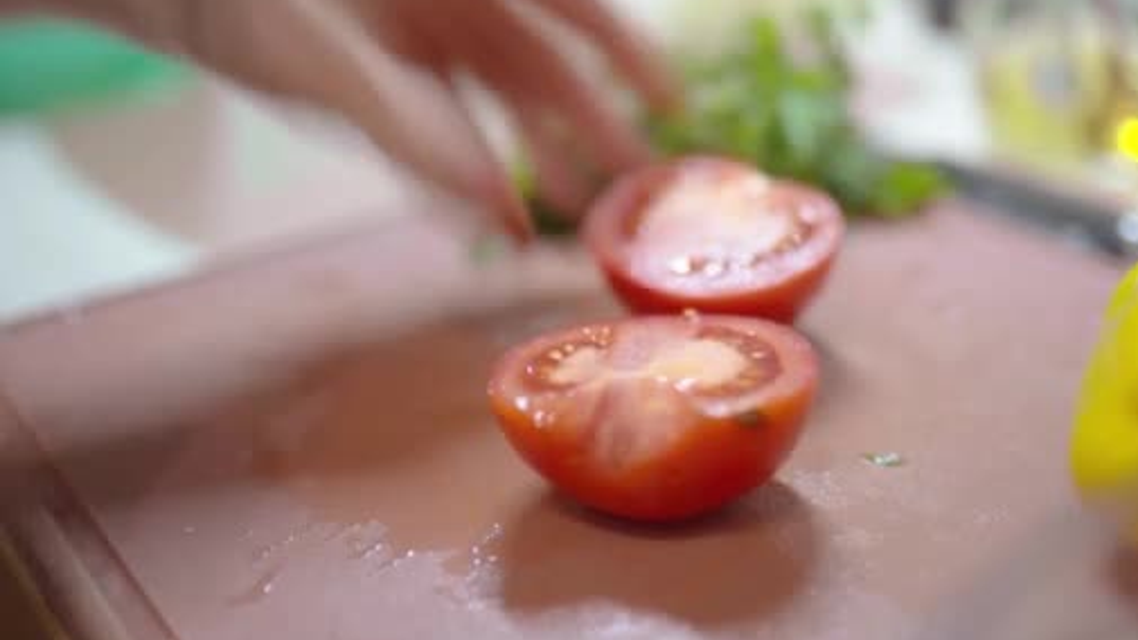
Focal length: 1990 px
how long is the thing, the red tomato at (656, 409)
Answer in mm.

about 68 millimetres

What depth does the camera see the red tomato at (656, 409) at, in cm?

about 42.7 centimetres

